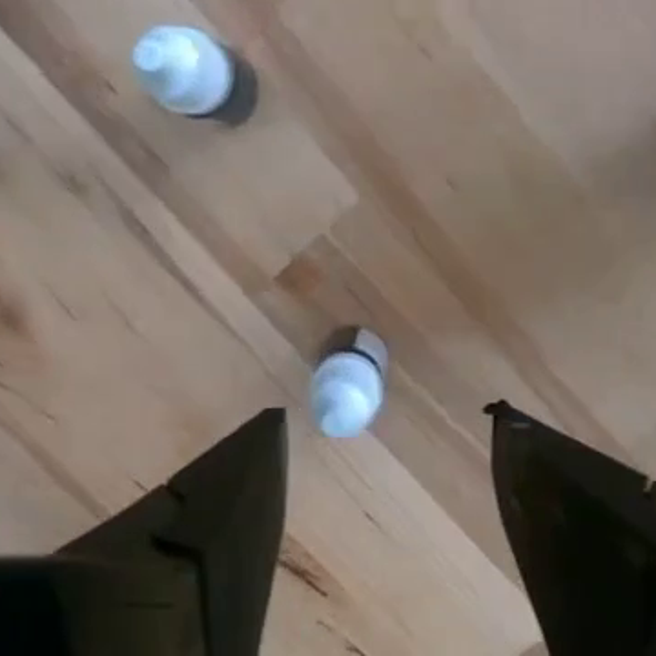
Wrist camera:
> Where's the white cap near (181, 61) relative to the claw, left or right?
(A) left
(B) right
(A) left
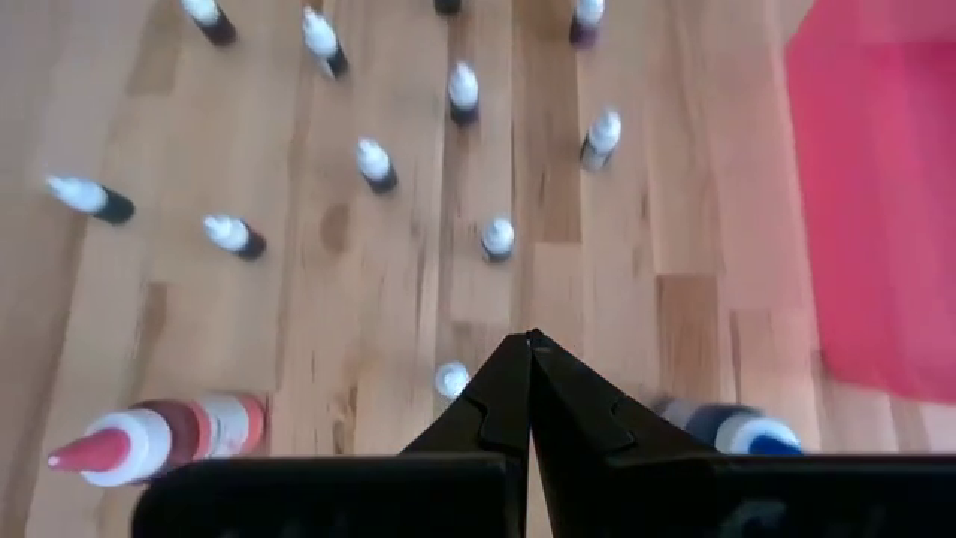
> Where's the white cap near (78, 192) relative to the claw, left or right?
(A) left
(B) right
(A) left
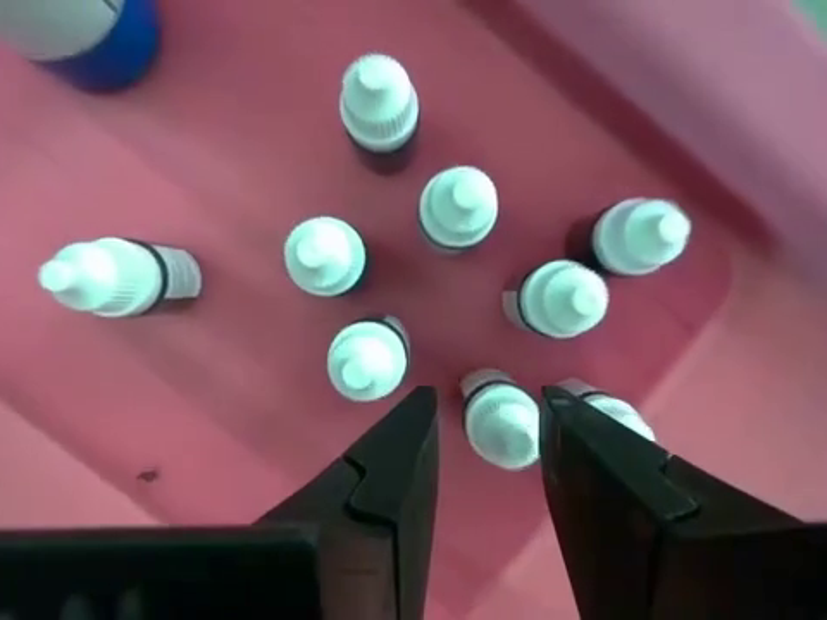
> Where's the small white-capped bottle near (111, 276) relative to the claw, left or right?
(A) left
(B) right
(A) left
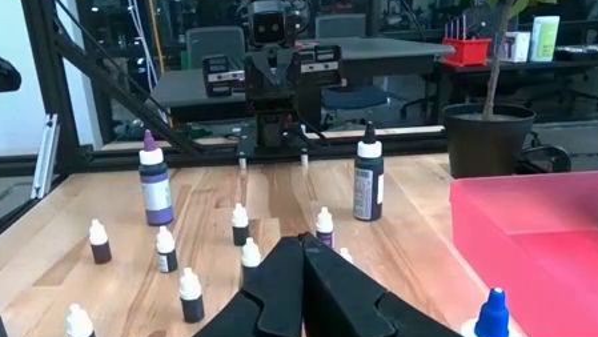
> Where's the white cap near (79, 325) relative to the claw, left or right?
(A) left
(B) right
(A) left
